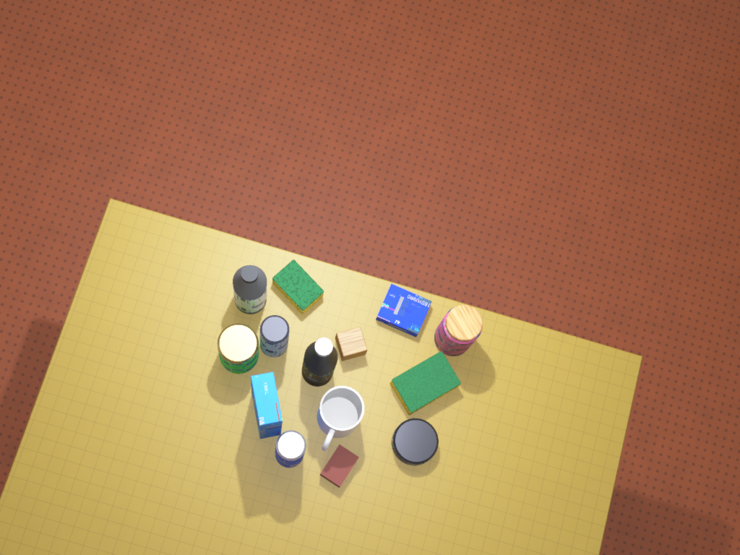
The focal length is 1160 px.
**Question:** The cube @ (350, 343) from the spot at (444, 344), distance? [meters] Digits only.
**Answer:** 0.18

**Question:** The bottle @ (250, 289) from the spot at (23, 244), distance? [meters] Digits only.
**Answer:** 1.04

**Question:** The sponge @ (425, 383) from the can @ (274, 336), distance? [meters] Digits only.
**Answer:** 0.31

